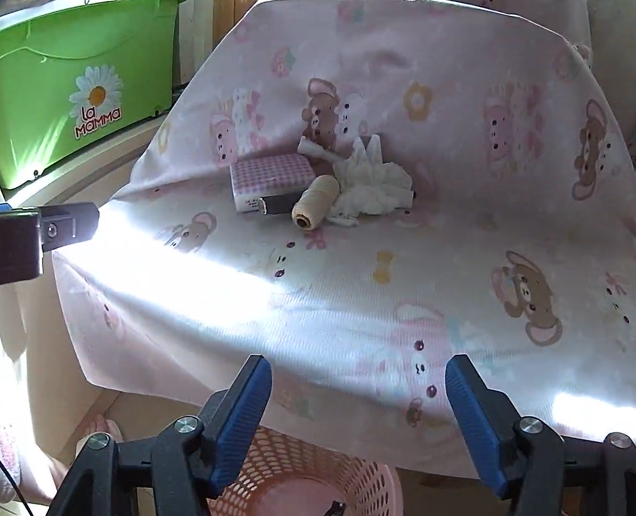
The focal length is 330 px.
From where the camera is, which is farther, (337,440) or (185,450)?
(337,440)

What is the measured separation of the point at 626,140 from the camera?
31.3cm

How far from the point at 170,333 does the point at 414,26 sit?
0.300 m

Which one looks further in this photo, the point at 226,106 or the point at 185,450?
the point at 226,106

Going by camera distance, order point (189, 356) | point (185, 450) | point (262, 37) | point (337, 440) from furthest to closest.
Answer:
1. point (262, 37)
2. point (189, 356)
3. point (337, 440)
4. point (185, 450)

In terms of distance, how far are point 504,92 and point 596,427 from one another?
0.860 feet

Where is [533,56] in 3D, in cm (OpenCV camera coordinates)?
(17.6, -17.9, 19.5)

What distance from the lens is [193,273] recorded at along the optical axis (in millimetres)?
217

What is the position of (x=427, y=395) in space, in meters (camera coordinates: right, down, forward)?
(0.051, 0.065, 0.139)

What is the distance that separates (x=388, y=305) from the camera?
0.191m

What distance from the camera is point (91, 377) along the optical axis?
0.270 metres

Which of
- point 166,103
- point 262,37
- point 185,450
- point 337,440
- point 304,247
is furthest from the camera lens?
point 166,103

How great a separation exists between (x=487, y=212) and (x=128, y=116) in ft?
1.996

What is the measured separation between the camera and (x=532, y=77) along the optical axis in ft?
0.674

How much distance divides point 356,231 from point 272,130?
0.128 meters

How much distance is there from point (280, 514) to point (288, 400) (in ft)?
1.334

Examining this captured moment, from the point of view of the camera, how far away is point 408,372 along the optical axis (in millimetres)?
152

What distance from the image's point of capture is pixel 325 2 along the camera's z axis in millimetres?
239

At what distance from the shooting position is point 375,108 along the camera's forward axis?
0.891 ft

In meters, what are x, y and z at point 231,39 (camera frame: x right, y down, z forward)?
(-0.097, -0.226, 0.278)

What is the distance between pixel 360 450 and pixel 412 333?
74mm

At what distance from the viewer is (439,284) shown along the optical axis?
20.6 centimetres

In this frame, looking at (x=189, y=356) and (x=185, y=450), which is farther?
(x=189, y=356)
